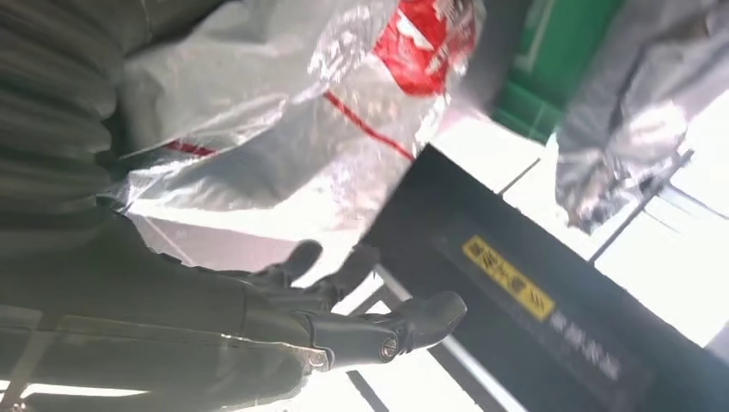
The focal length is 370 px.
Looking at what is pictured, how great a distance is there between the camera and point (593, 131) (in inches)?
12.22

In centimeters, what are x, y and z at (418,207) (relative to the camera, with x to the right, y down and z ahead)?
(5.5, -0.4, 36.9)

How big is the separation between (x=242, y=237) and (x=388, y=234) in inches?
5.26

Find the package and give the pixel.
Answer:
[284,129]

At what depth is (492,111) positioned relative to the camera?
1.674ft

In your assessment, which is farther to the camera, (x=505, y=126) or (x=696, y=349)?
(x=505, y=126)

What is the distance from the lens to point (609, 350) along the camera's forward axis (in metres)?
0.285

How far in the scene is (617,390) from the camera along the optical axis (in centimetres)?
27.1

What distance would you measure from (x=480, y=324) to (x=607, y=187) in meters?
0.170

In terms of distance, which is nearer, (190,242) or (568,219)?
(190,242)

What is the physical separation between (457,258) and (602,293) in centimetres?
12.1

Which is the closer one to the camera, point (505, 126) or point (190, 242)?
point (190, 242)

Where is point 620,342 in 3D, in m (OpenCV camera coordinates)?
(0.202, 0.103, 0.288)

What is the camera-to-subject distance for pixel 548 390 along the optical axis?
27.6 cm

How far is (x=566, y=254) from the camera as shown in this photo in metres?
0.329

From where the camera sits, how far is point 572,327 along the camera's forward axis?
0.297 meters

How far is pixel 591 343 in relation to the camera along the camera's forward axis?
28.9 centimetres

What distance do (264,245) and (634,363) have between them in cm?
31.2
